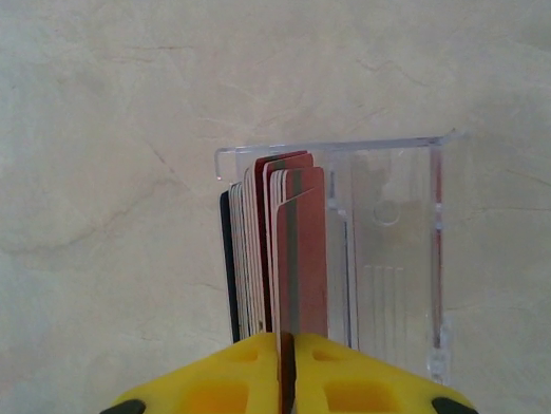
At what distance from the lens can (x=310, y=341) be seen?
0.278 ft

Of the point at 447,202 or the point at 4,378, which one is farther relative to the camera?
the point at 4,378

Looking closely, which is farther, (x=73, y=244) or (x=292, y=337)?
(x=73, y=244)

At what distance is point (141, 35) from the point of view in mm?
224

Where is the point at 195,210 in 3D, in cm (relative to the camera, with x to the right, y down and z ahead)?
(-4.3, 0.2, 22.7)

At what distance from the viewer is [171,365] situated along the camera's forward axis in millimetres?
257

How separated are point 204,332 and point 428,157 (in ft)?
0.51

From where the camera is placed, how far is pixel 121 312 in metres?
0.27

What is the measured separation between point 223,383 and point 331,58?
14.8 centimetres

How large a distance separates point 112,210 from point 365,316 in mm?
164

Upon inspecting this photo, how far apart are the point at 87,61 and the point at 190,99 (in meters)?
0.08

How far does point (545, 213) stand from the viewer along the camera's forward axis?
0.15 metres

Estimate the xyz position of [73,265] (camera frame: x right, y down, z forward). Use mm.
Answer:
(-137, 40, 283)

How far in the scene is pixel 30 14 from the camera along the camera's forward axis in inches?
10.27

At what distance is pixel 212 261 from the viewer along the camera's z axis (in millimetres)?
227

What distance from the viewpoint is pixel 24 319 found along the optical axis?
321 mm

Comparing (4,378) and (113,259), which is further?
(4,378)
